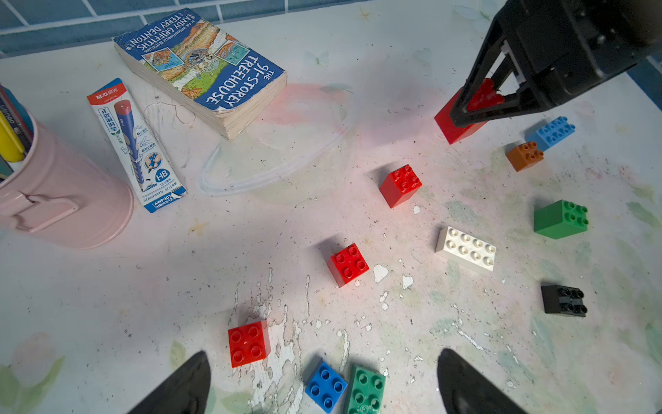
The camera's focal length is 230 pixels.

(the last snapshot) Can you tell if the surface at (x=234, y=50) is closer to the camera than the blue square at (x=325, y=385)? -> no
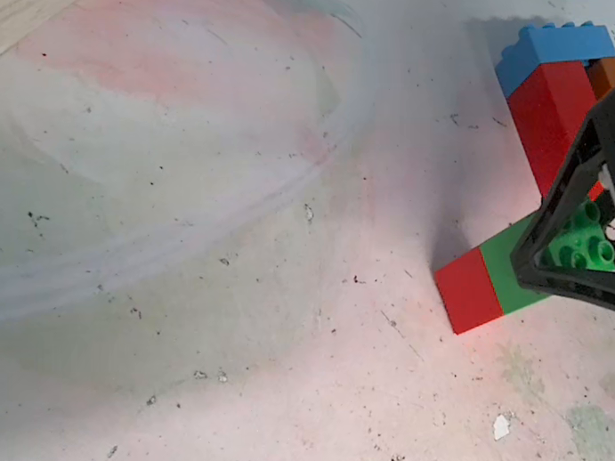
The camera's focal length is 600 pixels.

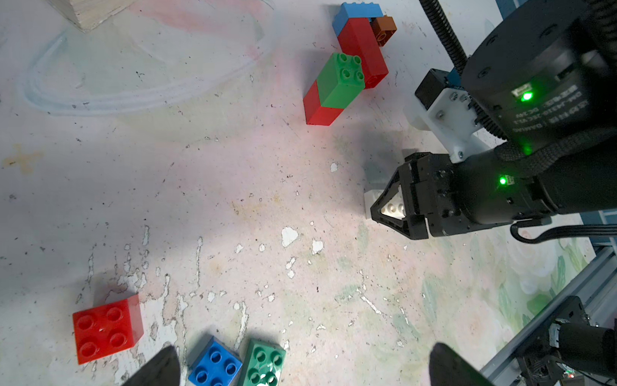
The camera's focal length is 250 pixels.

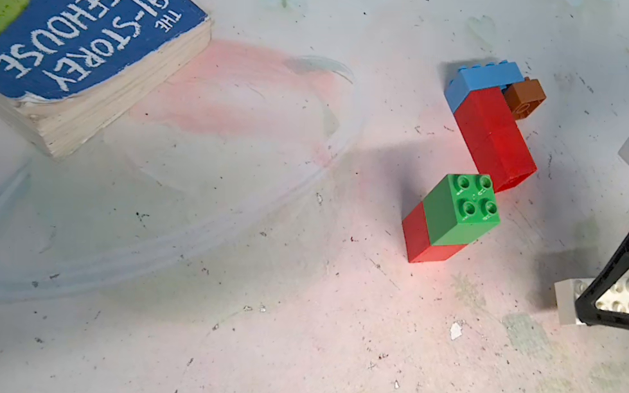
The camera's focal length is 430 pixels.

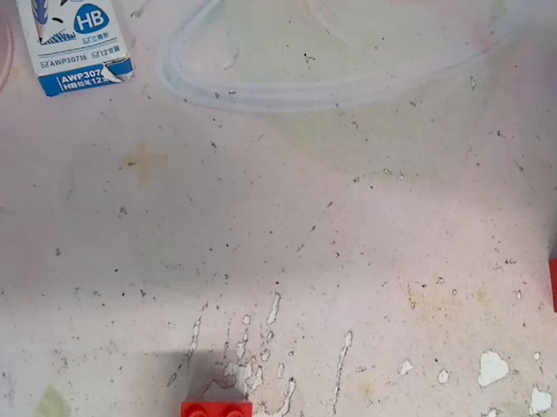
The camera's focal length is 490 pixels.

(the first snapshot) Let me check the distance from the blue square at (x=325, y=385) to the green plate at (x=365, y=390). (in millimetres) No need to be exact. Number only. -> 42
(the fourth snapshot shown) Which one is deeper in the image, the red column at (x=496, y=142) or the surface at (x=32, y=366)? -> red column at (x=496, y=142)
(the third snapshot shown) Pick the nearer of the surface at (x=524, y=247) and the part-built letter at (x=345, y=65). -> part-built letter at (x=345, y=65)
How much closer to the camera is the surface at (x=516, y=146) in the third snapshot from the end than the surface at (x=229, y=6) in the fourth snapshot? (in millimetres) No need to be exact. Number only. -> 212
